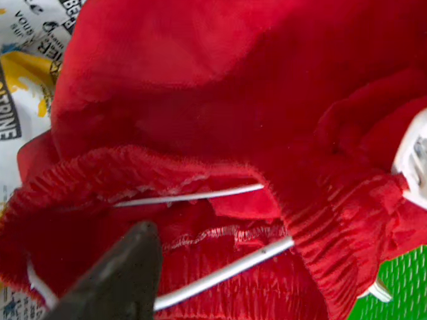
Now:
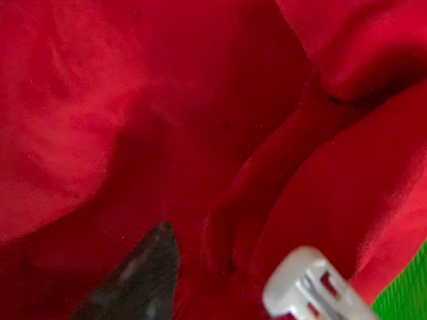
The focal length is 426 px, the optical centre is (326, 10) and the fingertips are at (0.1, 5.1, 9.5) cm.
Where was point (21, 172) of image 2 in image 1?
[186, 38]
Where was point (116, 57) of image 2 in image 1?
out of view
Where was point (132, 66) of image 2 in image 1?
out of view
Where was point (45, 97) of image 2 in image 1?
out of view
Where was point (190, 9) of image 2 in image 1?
out of view
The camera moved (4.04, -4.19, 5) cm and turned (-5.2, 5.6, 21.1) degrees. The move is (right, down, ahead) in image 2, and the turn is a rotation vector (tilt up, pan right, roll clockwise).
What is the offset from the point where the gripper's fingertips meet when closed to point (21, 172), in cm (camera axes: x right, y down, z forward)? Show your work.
Same point in image 1: (186, 38)
Lens distortion: small
Without the rotation = (186, 38) rotated by (5.2, -5.6, -21.1) degrees = (154, 58)
Disparity in x = 154 − 21 = 133 px
Pixels from centre = 154 − 326 = -172 px
Depth = (focal length × move right − pixels from centre × move ahead) ÷ disparity = (426 × 4.04 − (-172) × 5) ÷ 133 = (1721.04 − (-860)) ÷ 133 = 2581.04 ÷ 133 = 19.4 cm
Right of the camera ≈ -14.0 cm
Down from the camera ≈ 6.9 cm
Offset = (right, down, depth) − fingertips = (-14.0, 6.9, 19.4) − (0.1, 5.1, 9.5) = (-14.1, 1.8, 9.9) cm
Would the fingertips close on that exact spot? no
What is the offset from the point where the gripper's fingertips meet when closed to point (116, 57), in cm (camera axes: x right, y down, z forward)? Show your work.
Same point in image 1: out of view, so can't triangulate
Depth ≈ 20.0 cm
Right of the camera = (x − centre x) × depth ÷ focal length = (116 − 326) × 20.0 ÷ 426 = -9.9 cm
Down from the camera = (y − centre y) × depth ÷ focal length = (57 − 10) × 20.0 ÷ 426 = 2.2 cm
Offset = (right, down, depth) − fingertips = (-9.9, 2.2, 20.0) − (0.1, 5.1, 9.5) = (-10.0, -2.9, 10.5) cm
Would the fingertips close on that exact spot? no
